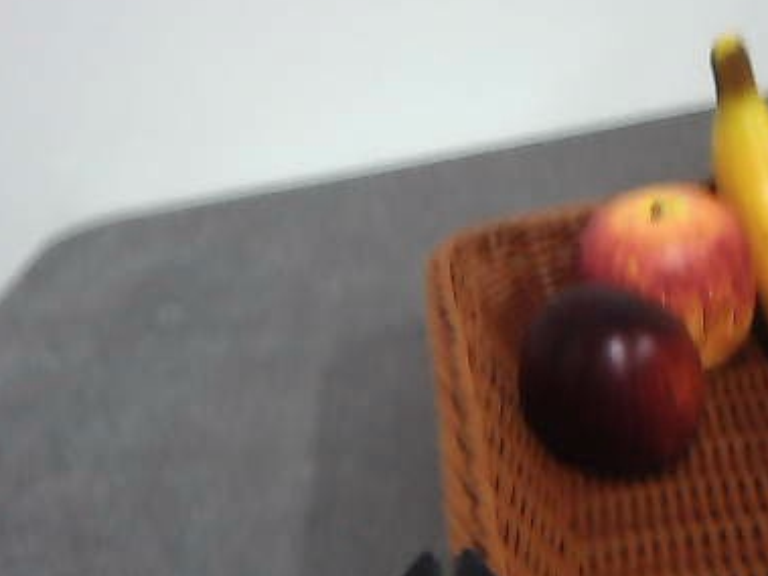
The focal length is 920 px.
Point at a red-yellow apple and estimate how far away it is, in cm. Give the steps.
Location: (665, 244)
Edges: (605, 203), (753, 314)
Size in pixels = √((753 - 605)² + (314 - 203)²) = 185 px
Real size ≈ 7.1 cm
Depth = focal length · real size / size in pixels = 920 · 7.1 / 185 = 35.3 cm
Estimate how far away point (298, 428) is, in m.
0.403
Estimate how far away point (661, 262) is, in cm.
33.7
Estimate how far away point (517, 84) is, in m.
0.694
